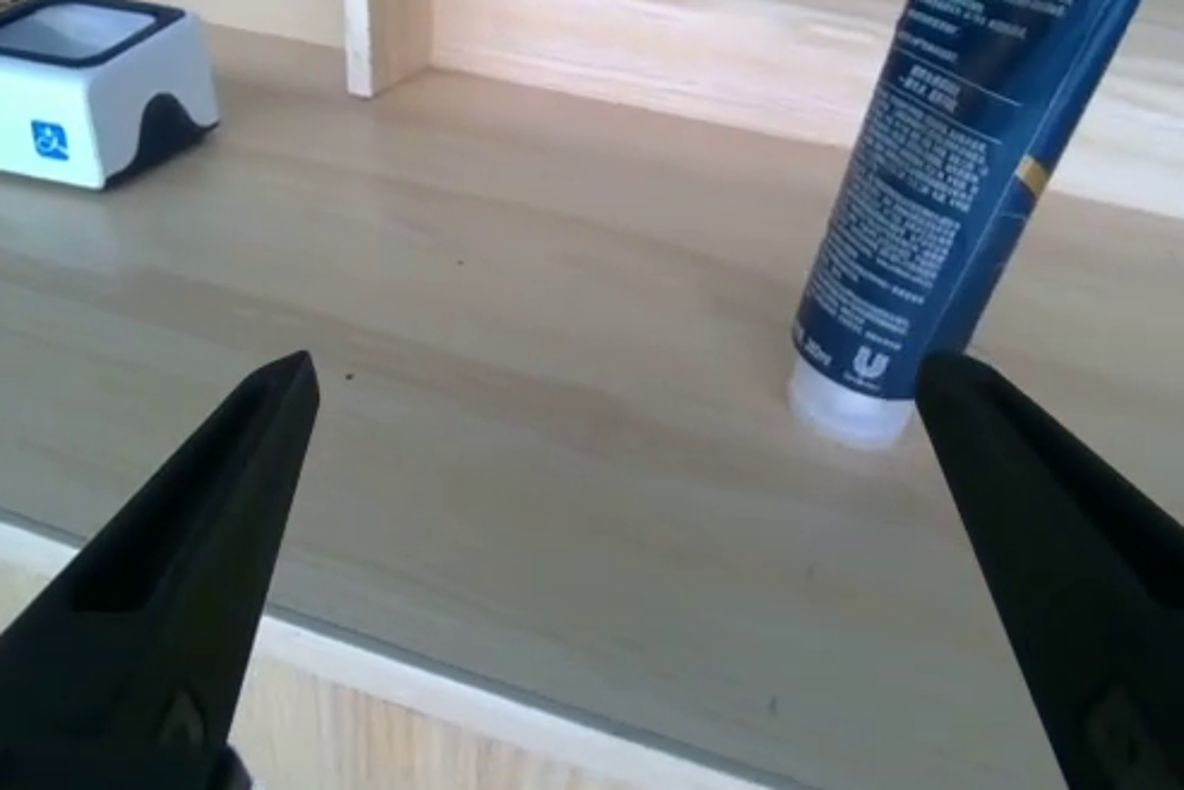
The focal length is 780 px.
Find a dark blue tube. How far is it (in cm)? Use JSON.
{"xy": [954, 169], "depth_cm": 21.2}
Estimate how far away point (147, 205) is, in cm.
37.6
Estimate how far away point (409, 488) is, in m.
0.244
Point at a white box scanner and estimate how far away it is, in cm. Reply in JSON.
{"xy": [56, 82], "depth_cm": 35.8}
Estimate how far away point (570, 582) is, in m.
0.223
